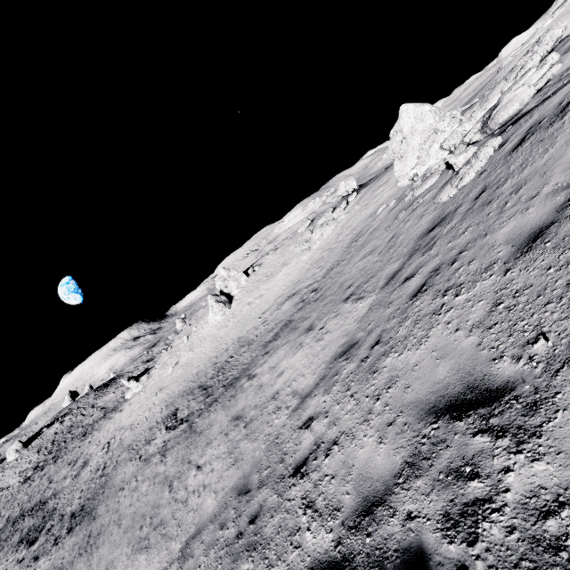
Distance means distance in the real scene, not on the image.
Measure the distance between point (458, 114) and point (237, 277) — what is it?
24.5 metres

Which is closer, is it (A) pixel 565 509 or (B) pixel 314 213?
(A) pixel 565 509

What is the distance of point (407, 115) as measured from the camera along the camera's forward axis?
1472 centimetres

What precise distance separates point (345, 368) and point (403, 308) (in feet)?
6.28

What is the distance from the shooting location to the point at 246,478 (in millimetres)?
7168

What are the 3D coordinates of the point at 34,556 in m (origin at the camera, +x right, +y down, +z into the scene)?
(-14.03, 15.17, 15.95)

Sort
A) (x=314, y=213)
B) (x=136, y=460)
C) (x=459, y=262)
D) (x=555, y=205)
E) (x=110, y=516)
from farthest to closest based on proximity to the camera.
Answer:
(x=314, y=213) → (x=136, y=460) → (x=110, y=516) → (x=459, y=262) → (x=555, y=205)

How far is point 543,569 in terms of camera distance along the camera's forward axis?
1.92 m

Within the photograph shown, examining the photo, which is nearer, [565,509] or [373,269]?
[565,509]

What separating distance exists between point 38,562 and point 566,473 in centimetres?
2346

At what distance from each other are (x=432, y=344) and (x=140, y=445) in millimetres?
21065

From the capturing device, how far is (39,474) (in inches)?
1385

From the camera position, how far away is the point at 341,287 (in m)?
12.0

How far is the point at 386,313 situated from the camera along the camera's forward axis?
669 cm

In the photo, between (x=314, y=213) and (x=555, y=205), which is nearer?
(x=555, y=205)

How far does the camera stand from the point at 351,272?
12531 millimetres

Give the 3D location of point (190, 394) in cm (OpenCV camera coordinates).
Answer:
(-673, 774, 2022)

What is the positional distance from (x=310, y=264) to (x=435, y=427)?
18854 millimetres

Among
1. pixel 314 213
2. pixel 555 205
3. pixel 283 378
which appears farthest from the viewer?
pixel 314 213

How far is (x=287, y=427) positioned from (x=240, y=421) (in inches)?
144

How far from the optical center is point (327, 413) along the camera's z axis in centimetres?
596

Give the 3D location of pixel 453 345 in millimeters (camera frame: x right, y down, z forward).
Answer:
(2394, 853, 4043)

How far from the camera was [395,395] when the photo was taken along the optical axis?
4.43m
